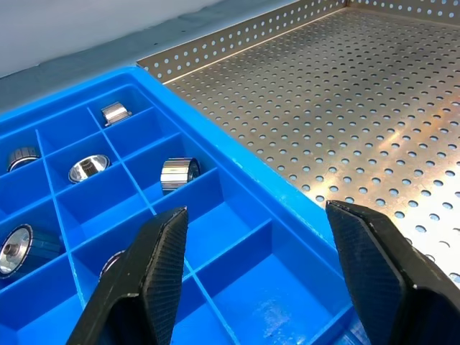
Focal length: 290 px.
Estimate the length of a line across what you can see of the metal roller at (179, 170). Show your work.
True span ≈ 3.1 cm
Edge pixels: (161, 180), (197, 162)
Span in the image = √((197 - 161)² + (180 - 162)²) = 40 px
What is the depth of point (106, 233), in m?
0.170
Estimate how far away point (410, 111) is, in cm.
27.5
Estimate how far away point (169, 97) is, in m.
0.237
